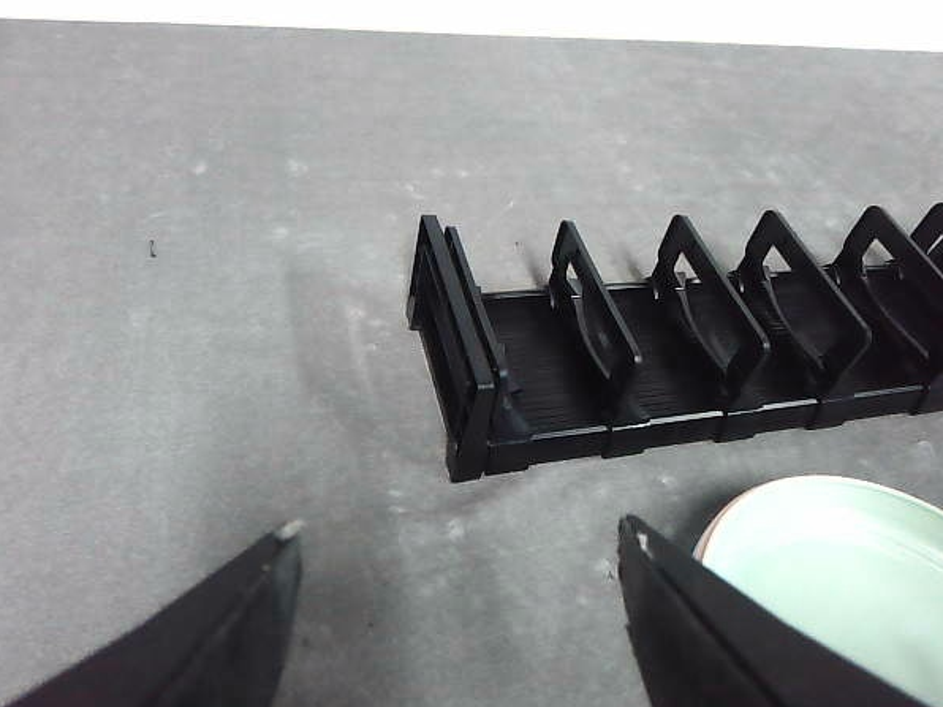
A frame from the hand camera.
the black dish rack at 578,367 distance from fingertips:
30.4cm.
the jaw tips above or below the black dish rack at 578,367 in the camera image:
Below.
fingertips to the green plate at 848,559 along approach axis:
21.1cm.
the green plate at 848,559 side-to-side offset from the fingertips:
Right: 20.0cm.
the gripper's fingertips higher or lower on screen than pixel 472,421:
Lower.
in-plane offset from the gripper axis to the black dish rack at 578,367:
Right: 6.7cm, then down: 7.4cm.
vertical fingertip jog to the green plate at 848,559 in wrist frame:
Down: 15.2cm.
